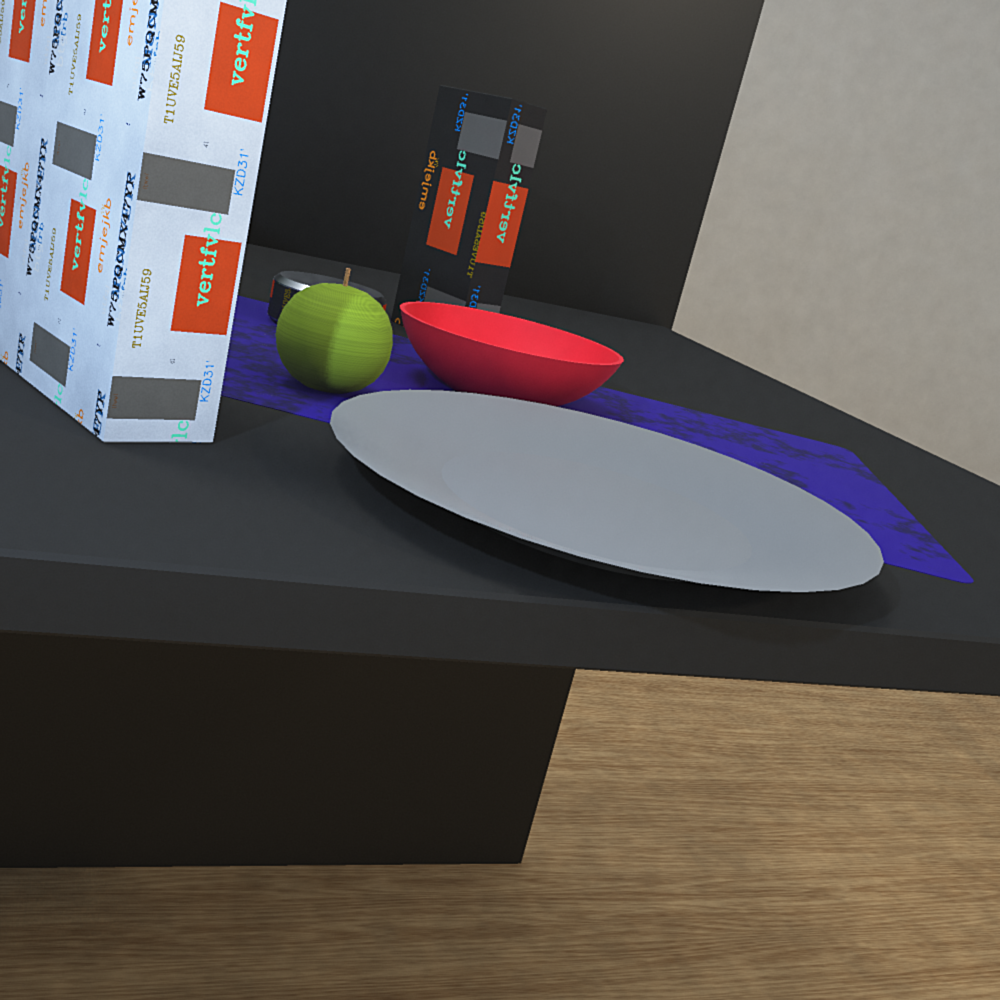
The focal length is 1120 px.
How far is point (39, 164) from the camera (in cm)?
51.2
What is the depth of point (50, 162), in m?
0.503
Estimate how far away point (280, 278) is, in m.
0.810
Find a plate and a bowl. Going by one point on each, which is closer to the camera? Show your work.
Plate: pixel (606, 492), depth ≈ 57.4 cm
Bowl: pixel (502, 364), depth ≈ 68.8 cm
Depths: 57.4 < 68.8
Closer: plate
